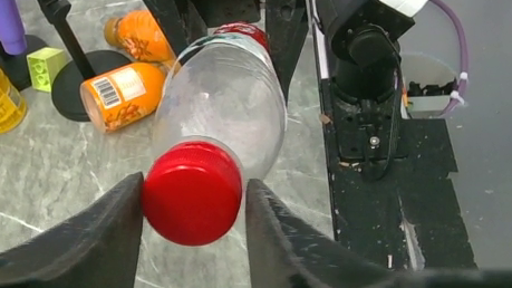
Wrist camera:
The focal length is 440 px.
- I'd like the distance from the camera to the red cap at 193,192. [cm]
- 13.2cm.
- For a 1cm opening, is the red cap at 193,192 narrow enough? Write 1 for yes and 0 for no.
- 0
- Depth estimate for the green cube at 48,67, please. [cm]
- Its depth is about 57.4cm.
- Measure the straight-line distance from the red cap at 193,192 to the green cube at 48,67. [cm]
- Best guess: 50.1cm.
